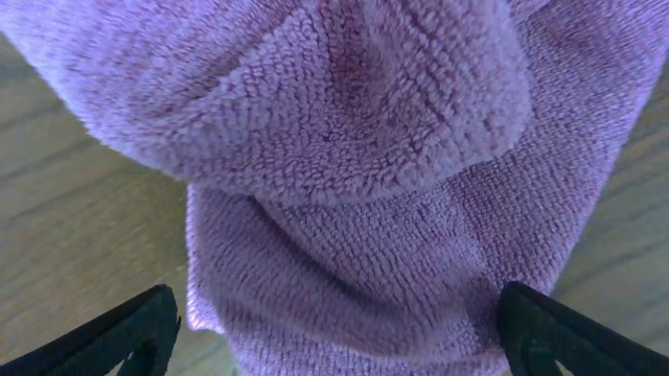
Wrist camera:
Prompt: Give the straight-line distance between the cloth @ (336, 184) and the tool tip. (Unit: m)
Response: Approximately 0.04 metres.

